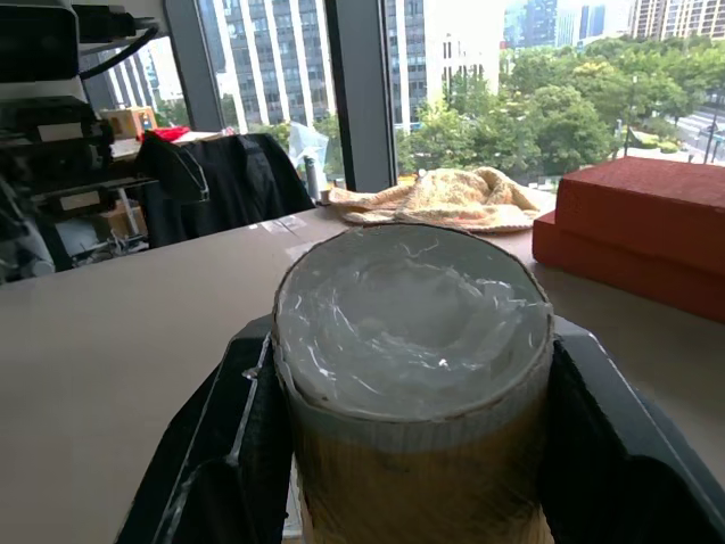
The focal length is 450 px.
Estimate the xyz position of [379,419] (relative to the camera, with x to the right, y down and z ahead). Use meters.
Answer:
(0.002, 0.020, 0.060)

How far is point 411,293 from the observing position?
3.04 inches

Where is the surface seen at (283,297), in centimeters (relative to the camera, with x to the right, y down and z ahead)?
(-1.3, 0.4, 7.6)

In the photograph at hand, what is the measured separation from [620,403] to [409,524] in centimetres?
3.5

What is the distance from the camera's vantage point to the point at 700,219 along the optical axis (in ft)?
1.045

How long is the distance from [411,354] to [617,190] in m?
0.363

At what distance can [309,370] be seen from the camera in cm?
6.6

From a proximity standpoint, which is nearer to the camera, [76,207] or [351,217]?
[76,207]

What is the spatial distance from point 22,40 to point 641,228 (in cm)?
42.2

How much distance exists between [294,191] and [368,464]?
988 millimetres

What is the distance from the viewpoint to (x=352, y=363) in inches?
2.67

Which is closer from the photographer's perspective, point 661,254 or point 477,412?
point 477,412

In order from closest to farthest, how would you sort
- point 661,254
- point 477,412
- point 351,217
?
1. point 477,412
2. point 661,254
3. point 351,217

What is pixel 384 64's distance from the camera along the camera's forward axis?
1.045 meters

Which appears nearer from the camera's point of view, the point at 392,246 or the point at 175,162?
the point at 392,246

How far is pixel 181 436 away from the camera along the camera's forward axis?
0.061m

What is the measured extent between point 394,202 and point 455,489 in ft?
1.850

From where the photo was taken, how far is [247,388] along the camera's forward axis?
6.6cm

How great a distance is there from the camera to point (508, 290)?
2.94 inches

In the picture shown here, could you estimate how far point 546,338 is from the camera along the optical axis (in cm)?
6.6

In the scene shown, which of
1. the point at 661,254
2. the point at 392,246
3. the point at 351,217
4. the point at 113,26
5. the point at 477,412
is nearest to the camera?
the point at 477,412

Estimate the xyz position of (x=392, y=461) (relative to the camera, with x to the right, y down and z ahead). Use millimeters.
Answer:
(4, 27, 63)

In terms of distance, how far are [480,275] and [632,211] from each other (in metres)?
0.344
